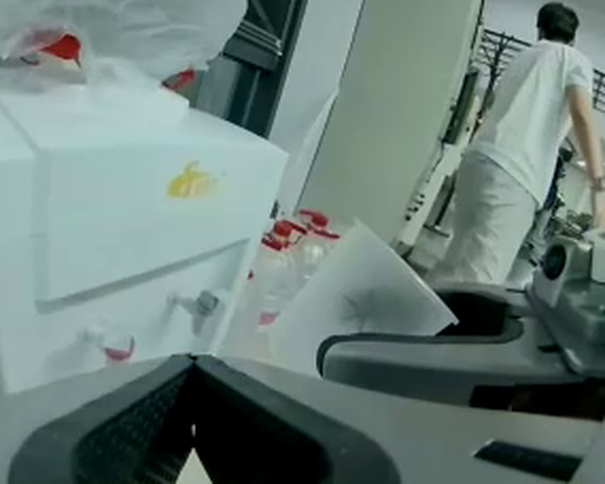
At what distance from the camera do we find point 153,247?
21.9 cm

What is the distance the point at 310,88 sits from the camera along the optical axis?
130.8 cm

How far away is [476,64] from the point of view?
5.456 ft

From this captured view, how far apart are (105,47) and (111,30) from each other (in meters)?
0.01

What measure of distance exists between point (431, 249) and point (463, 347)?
2.64 meters

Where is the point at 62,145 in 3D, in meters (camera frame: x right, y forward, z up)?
(-0.117, 0.124, 0.048)

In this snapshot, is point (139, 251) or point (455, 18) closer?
point (139, 251)

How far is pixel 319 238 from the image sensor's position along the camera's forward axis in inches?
49.49

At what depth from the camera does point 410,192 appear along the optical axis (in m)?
1.27

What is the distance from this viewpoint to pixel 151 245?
0.705ft

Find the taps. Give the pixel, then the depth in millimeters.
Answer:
(196,302), 322 millimeters

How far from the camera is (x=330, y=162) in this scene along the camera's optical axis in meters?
1.36

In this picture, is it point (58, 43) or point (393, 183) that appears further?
point (393, 183)

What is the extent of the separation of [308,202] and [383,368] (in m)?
1.33

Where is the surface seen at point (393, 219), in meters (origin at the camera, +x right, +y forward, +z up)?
(0.361, 1.319, 0.083)

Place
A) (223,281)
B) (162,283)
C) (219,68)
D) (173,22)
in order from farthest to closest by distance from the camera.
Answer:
(219,68) → (223,281) → (162,283) → (173,22)

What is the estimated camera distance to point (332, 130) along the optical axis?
1.32m

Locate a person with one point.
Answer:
[536,151]

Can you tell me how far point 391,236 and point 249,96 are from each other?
874mm
